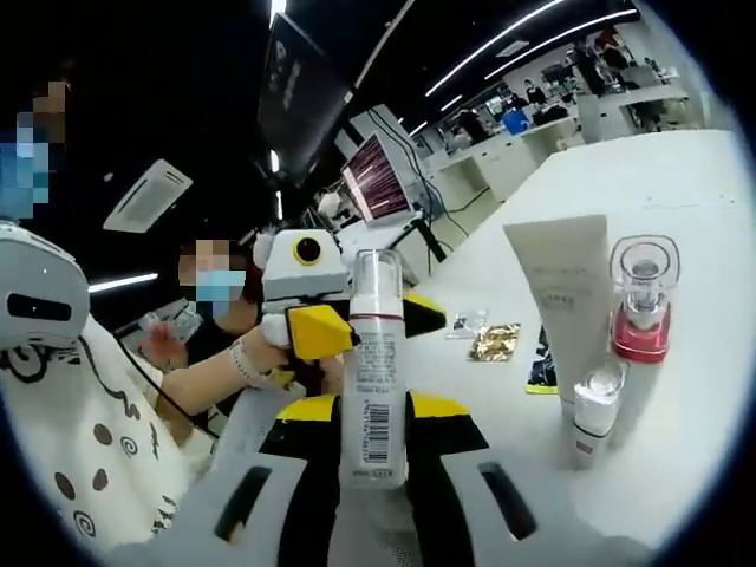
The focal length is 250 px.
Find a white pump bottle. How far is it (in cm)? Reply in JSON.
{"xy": [376, 402], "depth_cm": 9.9}
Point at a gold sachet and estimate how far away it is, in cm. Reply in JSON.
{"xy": [496, 344], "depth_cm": 29.0}
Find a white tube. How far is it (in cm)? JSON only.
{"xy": [560, 295], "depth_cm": 10.7}
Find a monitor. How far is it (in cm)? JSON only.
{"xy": [378, 177], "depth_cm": 64.3}
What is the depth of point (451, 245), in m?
2.625
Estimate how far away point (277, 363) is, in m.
0.236
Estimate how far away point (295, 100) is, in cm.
51.1
